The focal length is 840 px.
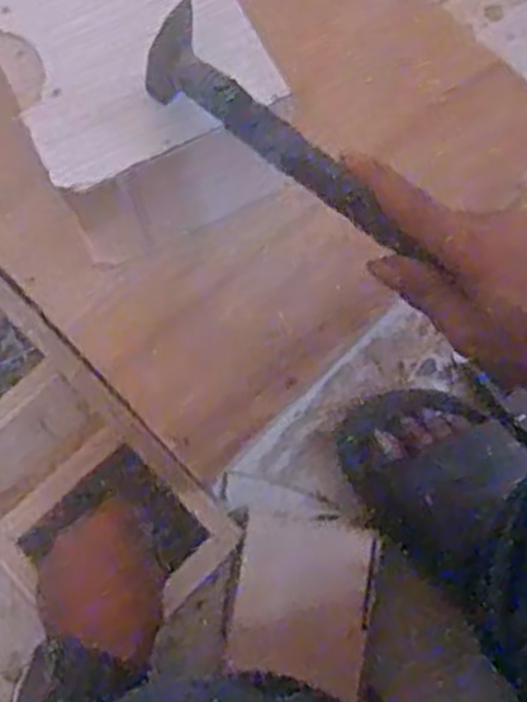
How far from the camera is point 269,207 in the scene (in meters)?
0.526

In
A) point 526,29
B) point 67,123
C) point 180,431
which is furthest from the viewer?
point 526,29

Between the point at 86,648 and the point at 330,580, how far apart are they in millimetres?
194

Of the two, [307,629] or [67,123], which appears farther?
[307,629]

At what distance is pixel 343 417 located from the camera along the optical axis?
2.120 feet

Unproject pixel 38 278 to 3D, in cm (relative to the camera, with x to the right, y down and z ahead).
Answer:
(-14.3, -4.7, 52.7)

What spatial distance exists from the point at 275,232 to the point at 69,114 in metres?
0.160

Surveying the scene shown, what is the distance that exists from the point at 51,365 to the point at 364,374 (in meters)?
0.236

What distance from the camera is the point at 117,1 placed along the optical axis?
0.429m

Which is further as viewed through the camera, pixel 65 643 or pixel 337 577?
pixel 337 577

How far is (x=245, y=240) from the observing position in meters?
0.528

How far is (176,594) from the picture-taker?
57.4 cm

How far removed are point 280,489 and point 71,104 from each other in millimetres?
334

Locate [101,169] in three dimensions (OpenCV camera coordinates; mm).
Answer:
(-81, -91, 412)

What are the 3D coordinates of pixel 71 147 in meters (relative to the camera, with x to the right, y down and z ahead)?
(-0.096, -0.102, 0.411)

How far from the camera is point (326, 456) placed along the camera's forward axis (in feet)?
2.104

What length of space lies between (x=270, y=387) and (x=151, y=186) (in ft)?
0.479

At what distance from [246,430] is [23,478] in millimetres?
207

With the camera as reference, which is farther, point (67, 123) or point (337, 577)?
point (337, 577)

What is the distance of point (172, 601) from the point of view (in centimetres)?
57.0

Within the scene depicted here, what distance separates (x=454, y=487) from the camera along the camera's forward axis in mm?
592

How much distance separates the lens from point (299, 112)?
1.713 feet

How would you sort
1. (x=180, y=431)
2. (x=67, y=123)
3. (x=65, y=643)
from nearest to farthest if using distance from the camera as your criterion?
(x=67, y=123), (x=65, y=643), (x=180, y=431)
